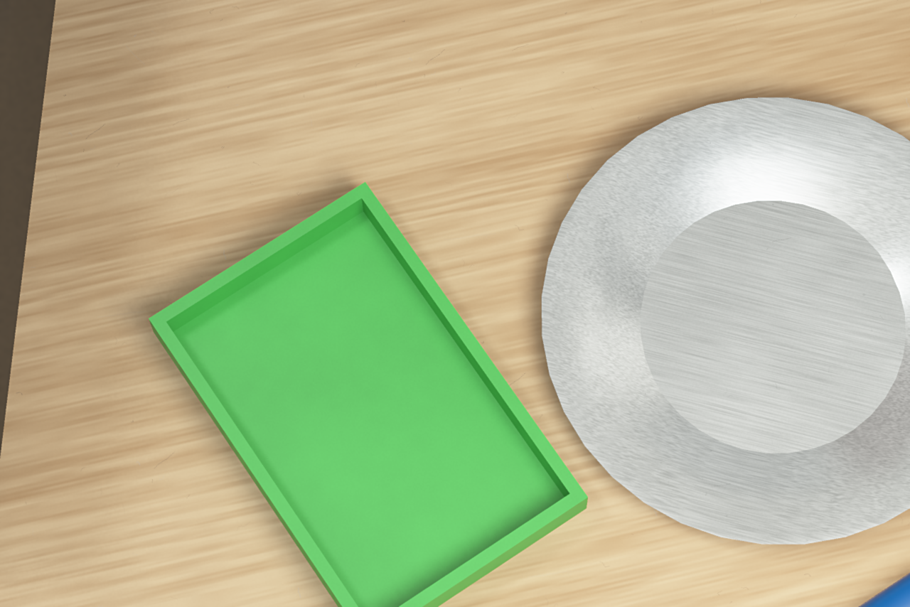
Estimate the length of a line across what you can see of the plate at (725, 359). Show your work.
True size ≈ 20.3 cm
Opposite edges: (725, 101), (725, 537)
Size in the image = 537 - 101 = 436 px
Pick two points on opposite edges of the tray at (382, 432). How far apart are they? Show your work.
True size ≈ 17.9 cm
Opposite edges: (259, 249), (480, 577)
Size in the image = √((480 - 259)² + (577 - 249)²) = 396 px
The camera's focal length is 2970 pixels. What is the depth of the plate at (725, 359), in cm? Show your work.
Distance from the camera = focal length × true size / size in the image = 2970 × 20.3 / 436 = 138.3 cm
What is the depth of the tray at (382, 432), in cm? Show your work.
Distance from the camera = focal length × true size / size in the image = 2970 × 17.9 / 396 = 134.2 cm
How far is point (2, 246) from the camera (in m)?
1.30
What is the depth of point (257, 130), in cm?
137.3
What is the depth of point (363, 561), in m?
1.31
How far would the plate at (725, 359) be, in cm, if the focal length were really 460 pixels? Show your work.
Distance from the camera = focal length × true size / size in the image = 460 × 20.3 / 436 = 21.4 cm
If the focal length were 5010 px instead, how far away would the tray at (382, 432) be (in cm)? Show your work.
Distance from the camera = focal length × true size / size in the image = 5010 × 17.9 / 396 = 226.5 cm
